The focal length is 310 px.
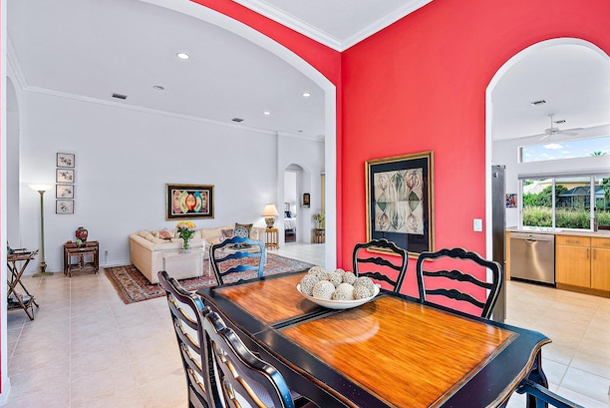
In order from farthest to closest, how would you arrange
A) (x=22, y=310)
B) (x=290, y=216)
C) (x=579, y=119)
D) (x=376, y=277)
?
(x=290, y=216)
(x=579, y=119)
(x=22, y=310)
(x=376, y=277)

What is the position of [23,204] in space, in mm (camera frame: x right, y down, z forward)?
(-5108, 0, 5628)

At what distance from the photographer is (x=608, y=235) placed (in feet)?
14.0

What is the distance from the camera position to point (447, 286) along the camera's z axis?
286cm

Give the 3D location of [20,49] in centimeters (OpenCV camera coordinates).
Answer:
(-387, -210, 422)

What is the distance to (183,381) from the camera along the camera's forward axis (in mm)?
2313

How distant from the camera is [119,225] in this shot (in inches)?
259

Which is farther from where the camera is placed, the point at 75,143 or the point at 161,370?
the point at 75,143

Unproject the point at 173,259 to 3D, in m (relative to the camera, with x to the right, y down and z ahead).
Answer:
(-2.13, 0.91, 5.02)

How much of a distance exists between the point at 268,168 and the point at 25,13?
19.4 feet

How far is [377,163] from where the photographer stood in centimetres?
342

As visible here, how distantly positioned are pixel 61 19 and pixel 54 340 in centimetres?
345

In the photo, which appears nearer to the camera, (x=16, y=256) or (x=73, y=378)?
(x=73, y=378)

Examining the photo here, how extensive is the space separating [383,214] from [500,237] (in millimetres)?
1285

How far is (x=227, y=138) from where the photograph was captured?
26.4ft

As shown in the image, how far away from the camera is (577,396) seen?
2064mm

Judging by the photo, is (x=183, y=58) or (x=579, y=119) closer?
(x=183, y=58)

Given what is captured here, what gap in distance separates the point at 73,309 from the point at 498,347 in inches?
179

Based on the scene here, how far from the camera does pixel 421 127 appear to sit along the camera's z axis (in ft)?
9.97

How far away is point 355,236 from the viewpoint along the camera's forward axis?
370cm

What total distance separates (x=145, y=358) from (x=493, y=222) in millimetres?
3571

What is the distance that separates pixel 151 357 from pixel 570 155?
8.82 meters

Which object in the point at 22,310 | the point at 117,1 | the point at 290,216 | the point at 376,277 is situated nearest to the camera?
the point at 376,277
